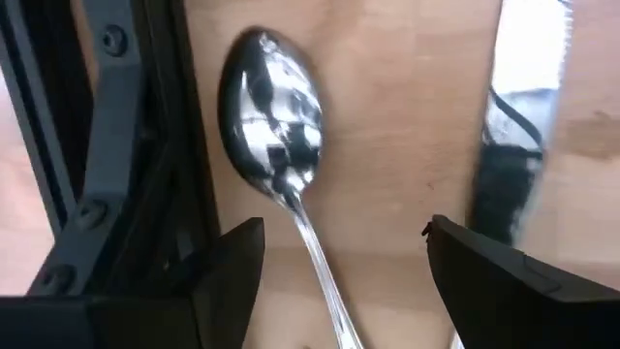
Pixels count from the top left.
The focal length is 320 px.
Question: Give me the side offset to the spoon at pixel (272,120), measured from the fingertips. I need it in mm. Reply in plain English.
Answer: To be in line with the spoon at pixel (272,120), the fingertips should slide 24 mm to the left.

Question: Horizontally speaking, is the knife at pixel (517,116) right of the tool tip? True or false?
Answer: True

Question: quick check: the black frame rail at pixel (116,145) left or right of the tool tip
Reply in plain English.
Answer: Horizontally, the black frame rail at pixel (116,145) is offset from the gripper to the left.

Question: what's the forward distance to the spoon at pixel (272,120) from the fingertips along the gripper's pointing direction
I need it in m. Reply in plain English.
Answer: The forward distance from the fingertips along the gripper's pointing direction to the spoon at pixel (272,120) is 0.015 m.

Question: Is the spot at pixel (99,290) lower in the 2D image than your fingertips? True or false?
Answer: True.

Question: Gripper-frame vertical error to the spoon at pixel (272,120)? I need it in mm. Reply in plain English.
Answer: In the tool frame, the vertical correction needed to align with the spoon at pixel (272,120) is 36 mm up.

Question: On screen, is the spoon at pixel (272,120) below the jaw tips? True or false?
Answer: False.

